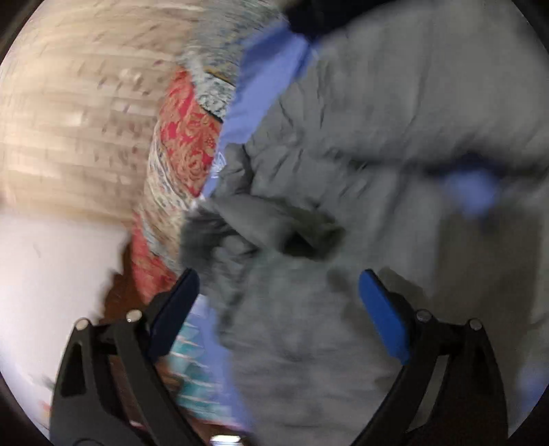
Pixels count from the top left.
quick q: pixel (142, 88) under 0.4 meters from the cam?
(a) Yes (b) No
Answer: (b) No
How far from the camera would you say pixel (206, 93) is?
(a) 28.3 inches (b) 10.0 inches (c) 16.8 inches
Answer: (c) 16.8 inches
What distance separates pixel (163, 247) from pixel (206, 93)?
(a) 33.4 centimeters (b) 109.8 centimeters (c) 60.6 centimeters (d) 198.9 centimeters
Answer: (c) 60.6 centimeters
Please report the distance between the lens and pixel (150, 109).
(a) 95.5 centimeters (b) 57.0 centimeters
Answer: (a) 95.5 centimeters
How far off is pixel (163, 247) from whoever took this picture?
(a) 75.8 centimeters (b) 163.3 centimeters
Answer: (a) 75.8 centimeters
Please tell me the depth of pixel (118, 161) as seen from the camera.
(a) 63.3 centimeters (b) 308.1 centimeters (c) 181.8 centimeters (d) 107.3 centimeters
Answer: (d) 107.3 centimeters
